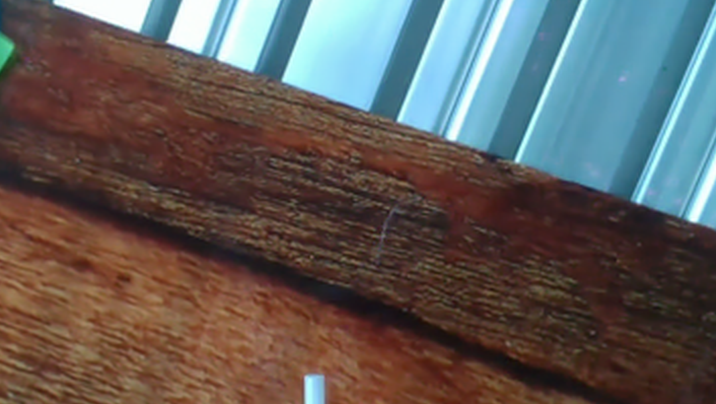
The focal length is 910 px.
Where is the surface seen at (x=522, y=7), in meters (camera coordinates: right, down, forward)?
(0.052, -0.062, 0.294)

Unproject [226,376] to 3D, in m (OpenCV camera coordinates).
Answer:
(-0.044, 0.058, 0.303)

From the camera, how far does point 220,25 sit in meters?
0.299

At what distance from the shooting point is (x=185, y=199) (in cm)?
30.1

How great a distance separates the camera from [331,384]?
301 millimetres

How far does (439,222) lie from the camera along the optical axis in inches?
11.67

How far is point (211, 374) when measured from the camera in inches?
11.92

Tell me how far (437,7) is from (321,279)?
9.5 centimetres

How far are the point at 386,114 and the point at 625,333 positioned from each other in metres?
0.104

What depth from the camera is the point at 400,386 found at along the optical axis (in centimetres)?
29.9

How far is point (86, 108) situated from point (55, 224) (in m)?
0.040

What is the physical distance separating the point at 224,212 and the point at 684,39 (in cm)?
15.6

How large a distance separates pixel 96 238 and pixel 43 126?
0.041m

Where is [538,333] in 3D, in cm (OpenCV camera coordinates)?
(5.8, 4.2, 29.6)

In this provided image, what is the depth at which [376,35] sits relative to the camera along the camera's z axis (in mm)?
296

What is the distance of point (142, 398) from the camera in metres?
0.304

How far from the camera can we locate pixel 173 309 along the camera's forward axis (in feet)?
0.993
